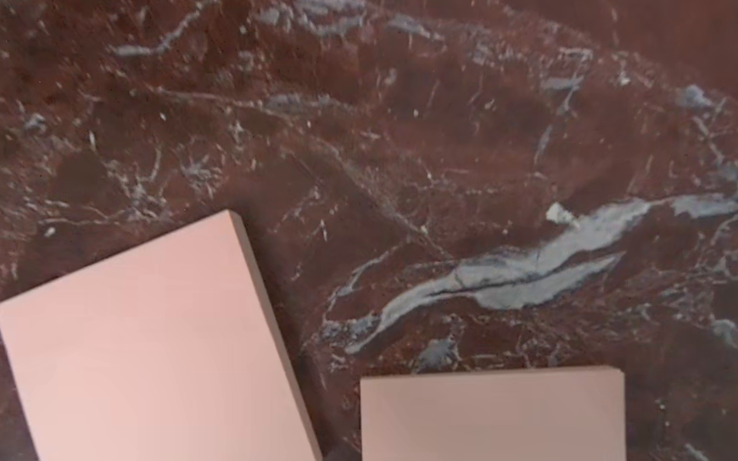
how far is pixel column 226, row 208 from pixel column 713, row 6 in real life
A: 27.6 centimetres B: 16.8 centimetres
B
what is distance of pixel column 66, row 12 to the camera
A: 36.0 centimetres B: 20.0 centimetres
B
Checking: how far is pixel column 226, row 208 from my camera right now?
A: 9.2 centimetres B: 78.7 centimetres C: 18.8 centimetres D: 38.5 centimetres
C
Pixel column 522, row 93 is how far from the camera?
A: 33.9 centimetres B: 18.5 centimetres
B
